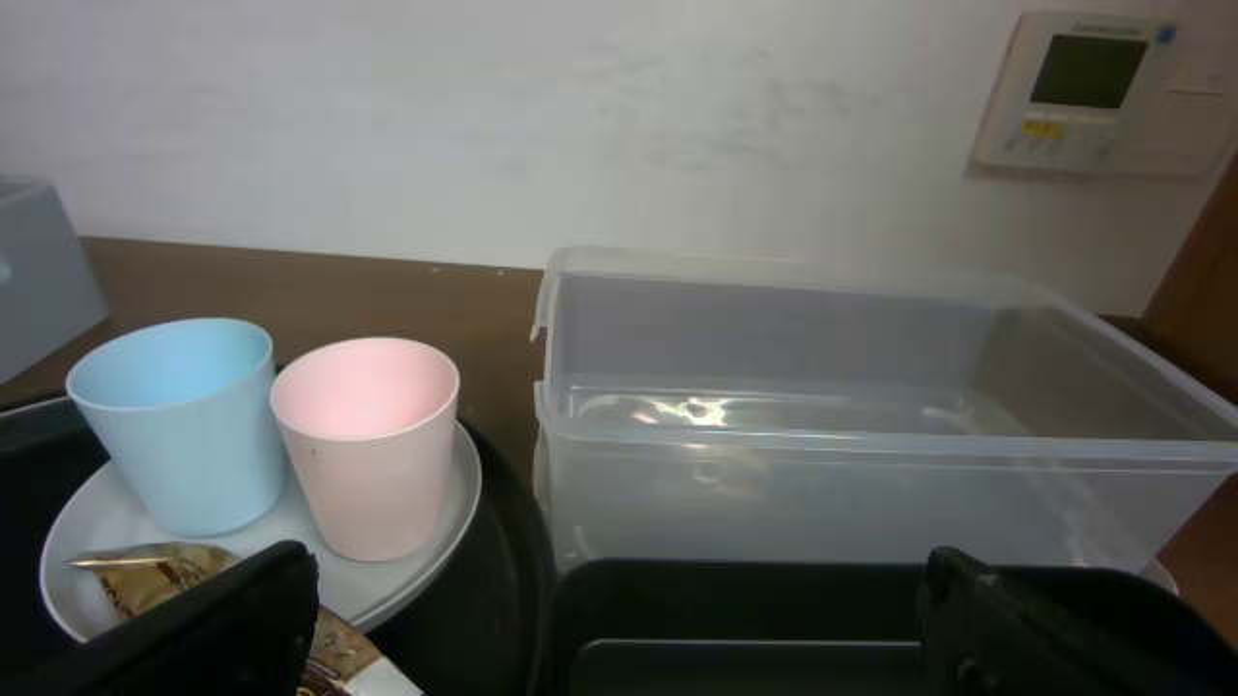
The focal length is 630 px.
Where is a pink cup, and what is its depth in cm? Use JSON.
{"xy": [362, 395], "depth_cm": 30.1}
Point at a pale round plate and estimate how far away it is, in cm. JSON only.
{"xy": [368, 590], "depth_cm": 28.0}
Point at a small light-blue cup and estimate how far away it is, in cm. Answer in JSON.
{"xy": [169, 387], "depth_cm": 30.2}
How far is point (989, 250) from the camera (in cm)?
61.5
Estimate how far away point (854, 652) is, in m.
0.274
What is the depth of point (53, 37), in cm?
52.4
